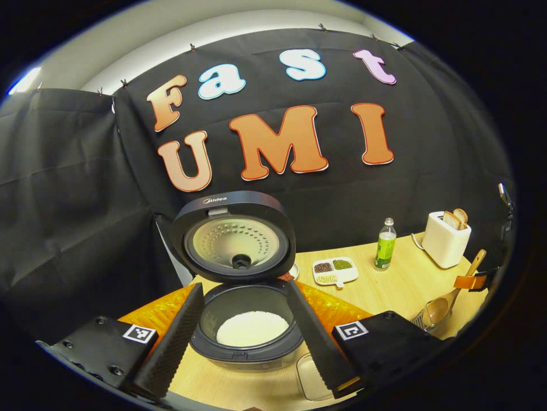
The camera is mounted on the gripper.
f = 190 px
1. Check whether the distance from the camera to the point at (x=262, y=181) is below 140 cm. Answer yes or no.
Yes.
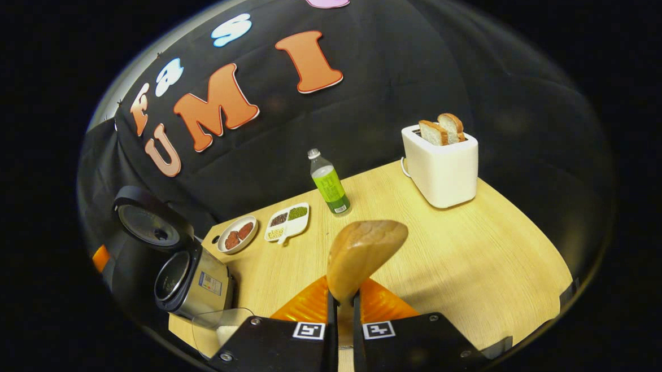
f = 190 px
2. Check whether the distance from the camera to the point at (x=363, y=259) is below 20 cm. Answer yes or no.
Yes.
